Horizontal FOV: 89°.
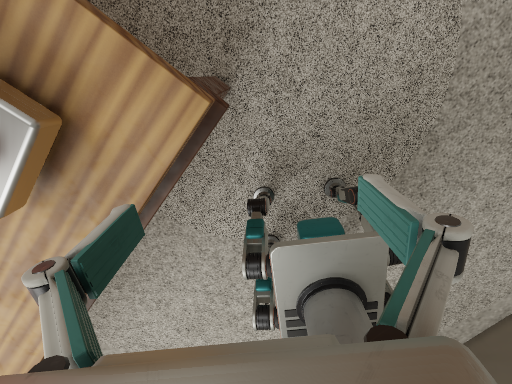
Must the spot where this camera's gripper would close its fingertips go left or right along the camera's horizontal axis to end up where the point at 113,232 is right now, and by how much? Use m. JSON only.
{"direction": "left", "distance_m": 0.073}

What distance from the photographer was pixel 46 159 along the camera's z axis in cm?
35.9

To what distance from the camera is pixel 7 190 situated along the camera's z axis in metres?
0.30

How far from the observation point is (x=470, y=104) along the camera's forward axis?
3.423 ft

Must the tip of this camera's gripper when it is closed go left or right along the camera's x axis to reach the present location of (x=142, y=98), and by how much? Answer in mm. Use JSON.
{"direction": "left", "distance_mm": 136}

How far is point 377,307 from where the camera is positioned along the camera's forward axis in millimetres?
733

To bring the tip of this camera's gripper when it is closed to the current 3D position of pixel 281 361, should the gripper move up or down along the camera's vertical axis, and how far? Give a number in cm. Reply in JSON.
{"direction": "down", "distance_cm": 2.1}

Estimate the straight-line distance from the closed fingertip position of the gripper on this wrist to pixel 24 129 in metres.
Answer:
0.27

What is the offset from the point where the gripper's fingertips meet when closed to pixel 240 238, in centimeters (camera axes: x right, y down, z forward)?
(-7.2, 22.4, 113.3)

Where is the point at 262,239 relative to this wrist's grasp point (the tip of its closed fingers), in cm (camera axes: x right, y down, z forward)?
(2.7, 13.9, 64.1)

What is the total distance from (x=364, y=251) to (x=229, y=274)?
0.90 metres

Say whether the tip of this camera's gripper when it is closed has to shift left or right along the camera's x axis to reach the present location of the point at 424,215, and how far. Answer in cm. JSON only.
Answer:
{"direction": "right", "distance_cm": 8.0}

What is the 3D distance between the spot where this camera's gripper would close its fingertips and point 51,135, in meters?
0.28

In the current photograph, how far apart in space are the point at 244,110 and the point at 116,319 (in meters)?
1.42

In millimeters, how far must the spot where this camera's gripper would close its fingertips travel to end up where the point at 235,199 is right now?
1048

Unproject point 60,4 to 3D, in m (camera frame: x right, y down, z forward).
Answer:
(-0.215, -0.207, 0.287)

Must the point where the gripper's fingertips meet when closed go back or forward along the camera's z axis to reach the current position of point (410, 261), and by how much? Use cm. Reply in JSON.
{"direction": "back", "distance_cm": 8.3}

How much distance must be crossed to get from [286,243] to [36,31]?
1.915 ft

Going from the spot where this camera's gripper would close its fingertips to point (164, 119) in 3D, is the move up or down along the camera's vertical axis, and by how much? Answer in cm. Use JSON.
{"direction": "up", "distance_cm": 10.3}

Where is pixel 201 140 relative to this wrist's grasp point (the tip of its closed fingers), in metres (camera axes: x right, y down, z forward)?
(-0.077, -0.088, 0.226)
